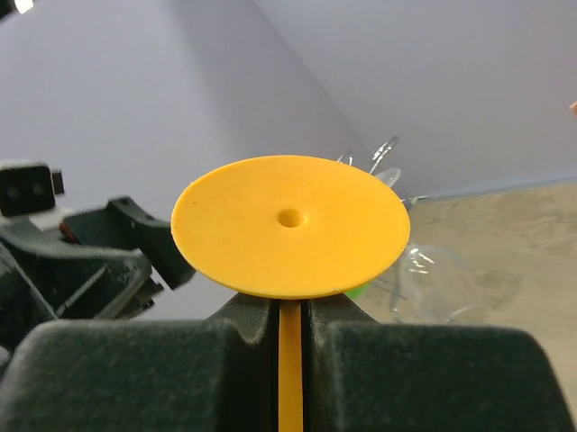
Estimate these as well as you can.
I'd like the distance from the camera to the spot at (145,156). 752 mm
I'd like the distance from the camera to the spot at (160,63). 770 mm
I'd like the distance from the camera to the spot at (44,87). 681 mm
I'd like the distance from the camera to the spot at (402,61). 731 mm
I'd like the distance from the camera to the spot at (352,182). 127 mm
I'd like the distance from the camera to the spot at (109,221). 308 mm
